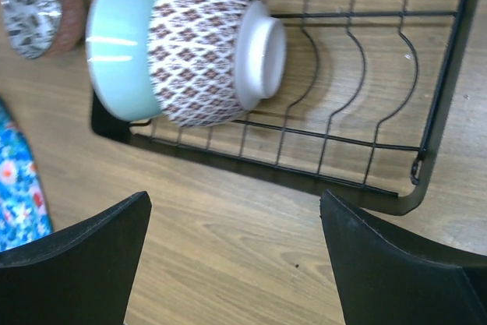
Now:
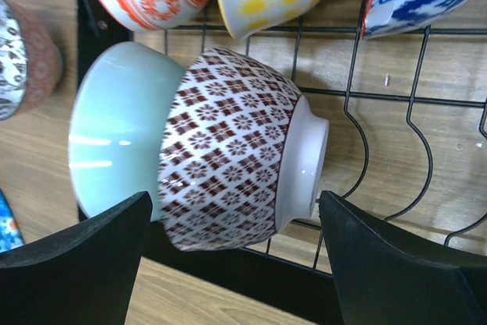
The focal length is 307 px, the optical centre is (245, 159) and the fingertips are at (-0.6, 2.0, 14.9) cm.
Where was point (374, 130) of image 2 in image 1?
[328, 52]
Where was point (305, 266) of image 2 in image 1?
[270, 163]
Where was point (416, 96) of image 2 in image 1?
[354, 12]
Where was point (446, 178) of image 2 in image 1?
[381, 86]
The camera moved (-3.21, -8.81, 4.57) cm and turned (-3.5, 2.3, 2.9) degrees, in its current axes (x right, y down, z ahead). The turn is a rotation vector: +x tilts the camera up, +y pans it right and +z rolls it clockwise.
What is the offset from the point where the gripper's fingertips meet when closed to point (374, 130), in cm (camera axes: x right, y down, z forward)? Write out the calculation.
In image 1: (328, 52)
Lens distortion: small
Without the rotation = (328, 52) rotated by (3.5, -2.3, -2.9) degrees = (311, 28)
Disparity in y = 28 - 130 = -102 px
Pixels from centre = 28 - 159 = -131 px
Depth = (focal length * move down - pixels from centre * move ahead) / disparity = (307 * (-8.81) - (-131) * 4.57) / (-102) = (-2704.67 - (-598.67)) / (-102) = -2106 / (-102) = 20.6 cm
Right of the camera = (x - centre x) * depth / focal length = (374 - 245) * 20.6 / 307 = 8.7 cm
Down from the camera = (y - centre y) * depth / focal length = (130 - 159) * 20.6 / 307 = -1.9 cm
From the fingertips = (right, down, depth) - fingertips = (8.7, -1.9, 20.6) - (-0.6, 2.0, 14.9) = (9.3, -3.9, 5.7) cm
Would the fingertips close on that exact spot? no
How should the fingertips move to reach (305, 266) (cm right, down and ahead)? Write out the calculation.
In image 1: (270, 163)
Lens distortion: small
Without the rotation = (270, 163) rotated by (3.5, -2.3, -2.9) degrees = (257, 143)
Disparity in y = 143 - 266 = -123 px
Pixels from centre = 143 - 159 = -16 px
Depth = (focal length * move down - pixels from centre * move ahead) / disparity = (307 * (-8.81) - (-16) * 4.57) / (-123) = (-2704.67 - (-73.12)) / (-123) = -2631.55 / (-123) = 21.4 cm
Right of the camera = (x - centre x) * depth / focal length = (305 - 245) * 21.4 / 307 = 4.2 cm
Down from the camera = (y - centre y) * depth / focal length = (266 - 159) * 21.4 / 307 = 7.5 cm
From the fingertips = (right, down, depth) - fingertips = (4.2, 7.5, 21.4) - (-0.6, 2.0, 14.9) = (4.8, 5.5, 6.5) cm
Would the fingertips close on that exact spot? no
